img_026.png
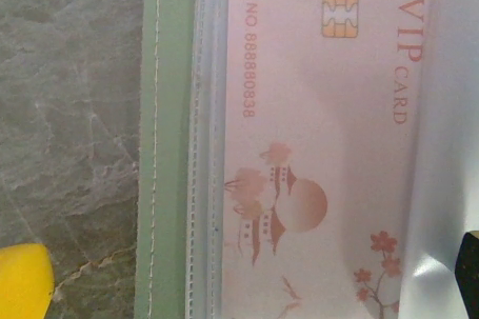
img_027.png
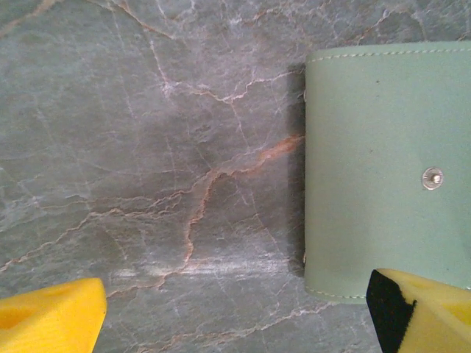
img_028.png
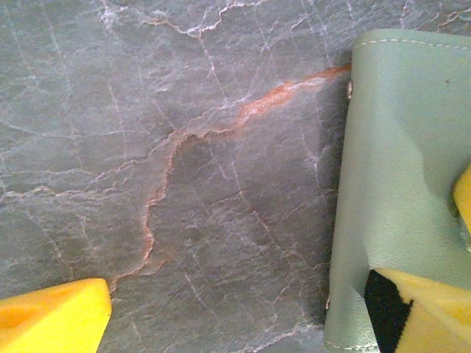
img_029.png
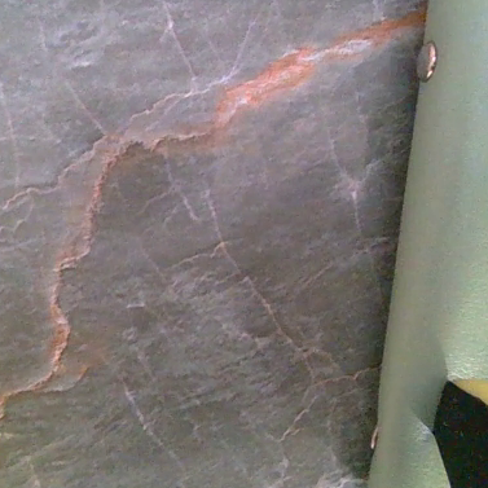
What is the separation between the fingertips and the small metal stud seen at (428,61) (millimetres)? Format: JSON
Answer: {"answer_mm": 74}
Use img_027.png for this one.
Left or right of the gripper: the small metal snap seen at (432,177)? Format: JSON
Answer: {"answer": "right"}
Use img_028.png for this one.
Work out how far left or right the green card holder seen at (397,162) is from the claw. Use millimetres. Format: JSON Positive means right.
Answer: {"right_mm": 52}
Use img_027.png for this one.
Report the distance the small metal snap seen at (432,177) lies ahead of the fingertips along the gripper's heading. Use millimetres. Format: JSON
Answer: {"answer_mm": 35}
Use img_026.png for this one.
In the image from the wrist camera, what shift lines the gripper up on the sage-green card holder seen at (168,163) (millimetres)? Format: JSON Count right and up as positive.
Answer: {"right_mm": -21, "up_mm": 14}
